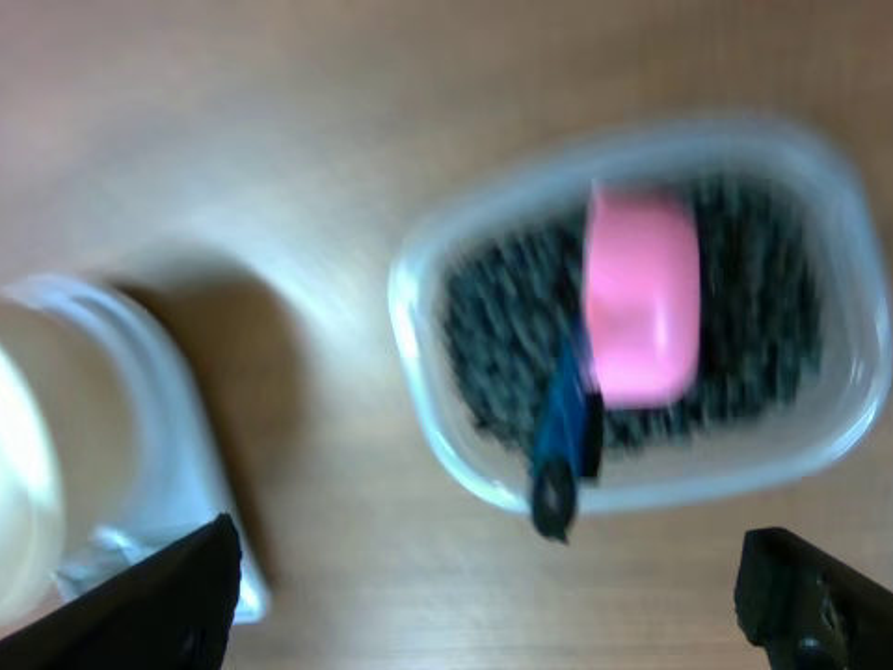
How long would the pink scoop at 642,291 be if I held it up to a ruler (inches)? 2.9 in
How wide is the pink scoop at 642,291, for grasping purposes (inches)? 1.5 in
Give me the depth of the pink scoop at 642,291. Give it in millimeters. 190 mm
